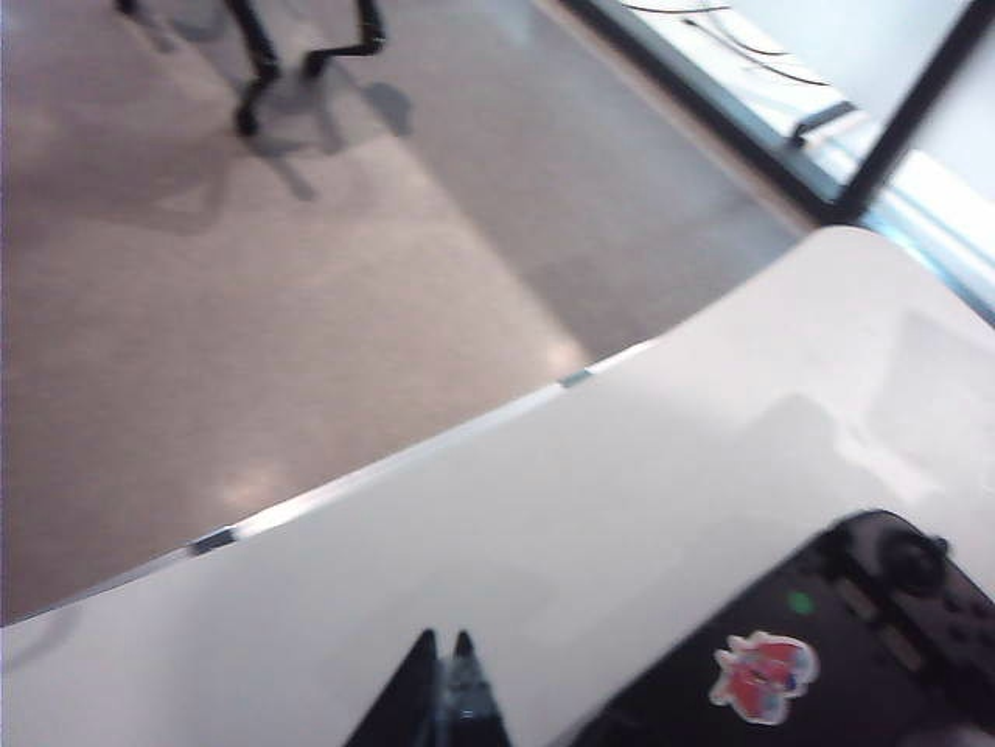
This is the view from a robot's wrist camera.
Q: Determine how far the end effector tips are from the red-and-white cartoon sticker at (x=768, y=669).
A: 0.248 m, roughly.
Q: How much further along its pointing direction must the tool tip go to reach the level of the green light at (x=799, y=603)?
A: That'd be 0.164 m.
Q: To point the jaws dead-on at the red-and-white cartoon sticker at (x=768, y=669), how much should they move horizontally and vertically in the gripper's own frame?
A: Move 0.116 m to the right and 0.172 m down.
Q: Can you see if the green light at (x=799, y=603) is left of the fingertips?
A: no
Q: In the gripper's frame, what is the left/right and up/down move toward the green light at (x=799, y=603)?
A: Aligning the claw with the green light at (x=799, y=603) in the gripper frame takes 0.136 m to the right and 0.162 m down.
